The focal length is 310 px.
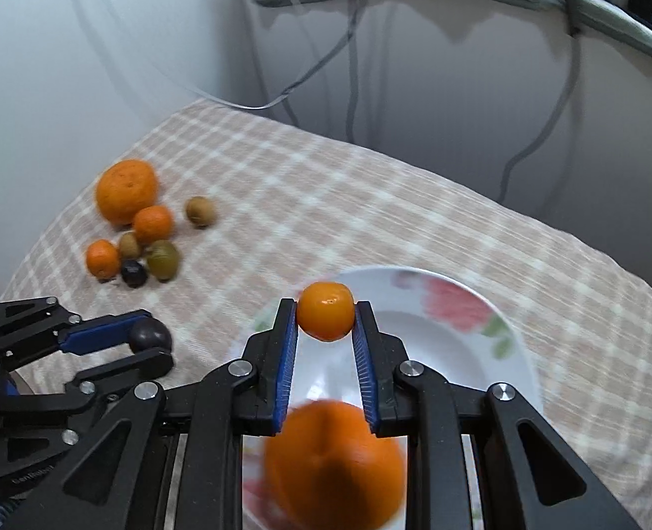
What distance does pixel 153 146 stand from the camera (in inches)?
13.88

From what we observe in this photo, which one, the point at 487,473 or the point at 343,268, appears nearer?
the point at 487,473

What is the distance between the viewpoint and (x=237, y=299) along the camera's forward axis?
224 mm

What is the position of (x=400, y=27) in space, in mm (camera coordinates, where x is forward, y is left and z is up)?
(289, -95, 290)

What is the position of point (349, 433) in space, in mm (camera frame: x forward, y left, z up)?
(115, -10, -71)

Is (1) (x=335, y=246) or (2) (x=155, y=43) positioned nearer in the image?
(1) (x=335, y=246)

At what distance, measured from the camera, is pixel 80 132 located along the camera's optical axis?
0.290 m

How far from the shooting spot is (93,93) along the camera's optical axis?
0.910 ft

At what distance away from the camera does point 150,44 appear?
303 mm

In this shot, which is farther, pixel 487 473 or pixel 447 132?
pixel 447 132

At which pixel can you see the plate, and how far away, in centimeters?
(514, 356), 14.9 centimeters

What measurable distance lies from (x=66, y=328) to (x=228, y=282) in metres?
0.130

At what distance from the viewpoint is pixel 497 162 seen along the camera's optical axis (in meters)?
0.359

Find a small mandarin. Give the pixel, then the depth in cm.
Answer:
(325, 310), 11.2 cm

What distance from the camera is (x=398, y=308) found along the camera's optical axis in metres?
0.185

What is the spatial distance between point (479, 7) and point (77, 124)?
0.518 m

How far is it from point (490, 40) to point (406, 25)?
0.106 metres

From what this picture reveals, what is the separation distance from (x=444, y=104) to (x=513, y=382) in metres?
0.348

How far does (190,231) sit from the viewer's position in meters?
0.265
